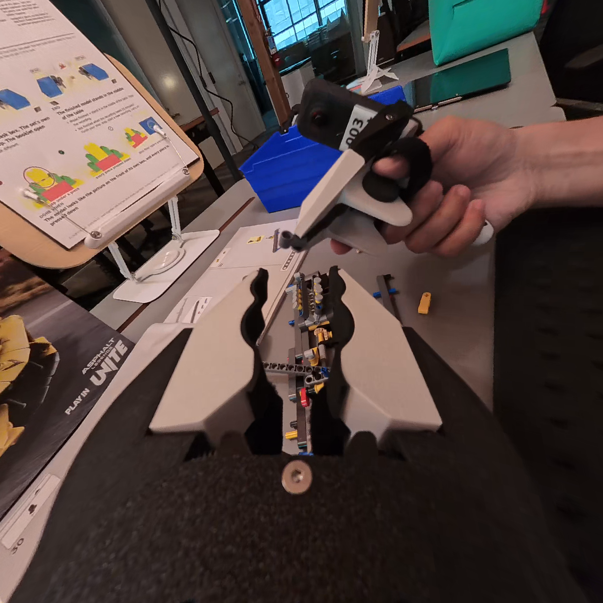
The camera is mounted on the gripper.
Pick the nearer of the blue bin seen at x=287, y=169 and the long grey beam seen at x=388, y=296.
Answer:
the long grey beam
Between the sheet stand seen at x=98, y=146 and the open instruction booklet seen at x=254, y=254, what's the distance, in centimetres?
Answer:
roughly 28.5 centimetres
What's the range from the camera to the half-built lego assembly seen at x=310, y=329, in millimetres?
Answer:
roughly 269 millimetres
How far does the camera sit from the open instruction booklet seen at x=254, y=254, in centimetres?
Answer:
roughly 43.2 centimetres
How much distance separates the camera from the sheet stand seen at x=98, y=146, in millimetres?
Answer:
roughly 389 millimetres
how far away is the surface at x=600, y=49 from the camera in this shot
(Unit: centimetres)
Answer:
roughly 56.6 centimetres
